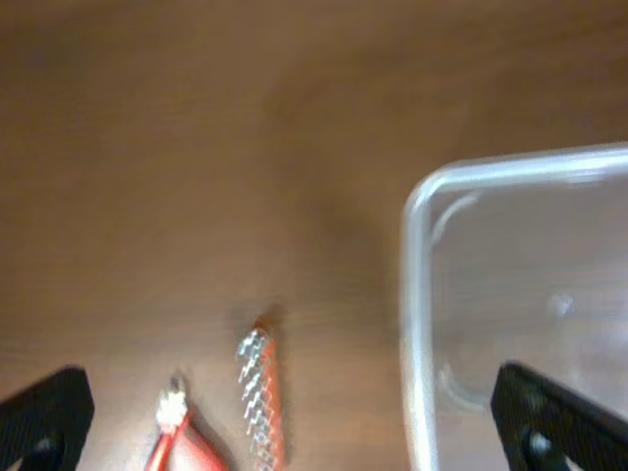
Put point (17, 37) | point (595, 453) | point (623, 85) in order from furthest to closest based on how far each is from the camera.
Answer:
point (17, 37)
point (623, 85)
point (595, 453)

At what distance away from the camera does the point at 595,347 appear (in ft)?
0.915

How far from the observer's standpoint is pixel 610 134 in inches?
10.30

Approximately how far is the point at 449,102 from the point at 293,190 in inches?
4.58

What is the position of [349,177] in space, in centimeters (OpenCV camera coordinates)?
(2.4, -4.0, 29.1)

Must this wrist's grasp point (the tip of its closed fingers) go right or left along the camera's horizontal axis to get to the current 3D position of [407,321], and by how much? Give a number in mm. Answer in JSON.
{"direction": "right", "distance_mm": 69}

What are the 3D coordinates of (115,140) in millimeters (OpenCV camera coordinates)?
(-151, -72, 316)

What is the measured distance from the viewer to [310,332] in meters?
0.310

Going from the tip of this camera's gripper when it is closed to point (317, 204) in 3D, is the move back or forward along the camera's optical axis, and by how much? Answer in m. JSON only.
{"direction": "forward", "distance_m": 0.202}

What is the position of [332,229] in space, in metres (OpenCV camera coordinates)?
(0.013, -0.004, 0.298)

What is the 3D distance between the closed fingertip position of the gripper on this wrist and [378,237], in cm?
20.7

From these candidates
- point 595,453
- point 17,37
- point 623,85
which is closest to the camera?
point 595,453

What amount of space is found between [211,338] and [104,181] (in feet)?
0.484

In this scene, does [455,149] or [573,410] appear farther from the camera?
[455,149]

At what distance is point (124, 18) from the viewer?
0.303 m

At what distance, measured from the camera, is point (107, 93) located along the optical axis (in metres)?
0.313

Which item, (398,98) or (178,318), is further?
(178,318)

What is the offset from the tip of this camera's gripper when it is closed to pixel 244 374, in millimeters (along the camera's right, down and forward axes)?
(-49, 73, 228)

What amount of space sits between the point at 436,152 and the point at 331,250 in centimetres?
9.5

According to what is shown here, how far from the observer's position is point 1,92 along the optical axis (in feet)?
1.075

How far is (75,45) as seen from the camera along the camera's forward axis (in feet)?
1.023

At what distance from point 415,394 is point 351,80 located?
221 millimetres

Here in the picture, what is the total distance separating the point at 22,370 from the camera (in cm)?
36.0

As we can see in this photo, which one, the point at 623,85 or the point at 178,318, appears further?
the point at 178,318

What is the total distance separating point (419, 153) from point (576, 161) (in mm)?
94

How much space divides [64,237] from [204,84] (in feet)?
0.556

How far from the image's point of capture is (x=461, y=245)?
285 millimetres
